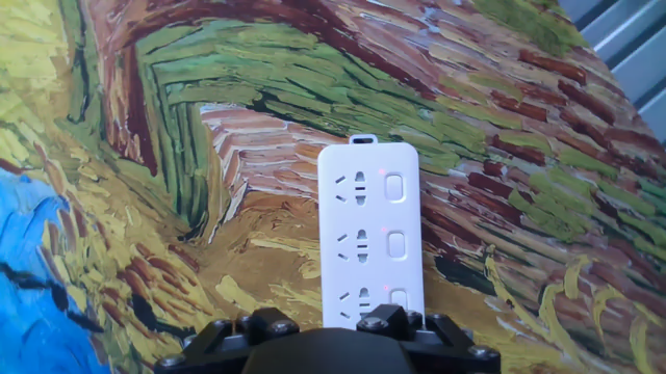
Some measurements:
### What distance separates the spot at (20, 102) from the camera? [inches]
14 inches or so.

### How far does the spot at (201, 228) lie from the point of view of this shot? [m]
About 0.35 metres.

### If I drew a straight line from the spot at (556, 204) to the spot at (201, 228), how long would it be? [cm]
Around 27 centimetres.

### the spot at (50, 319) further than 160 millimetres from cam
yep

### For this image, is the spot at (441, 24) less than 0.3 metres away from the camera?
nope

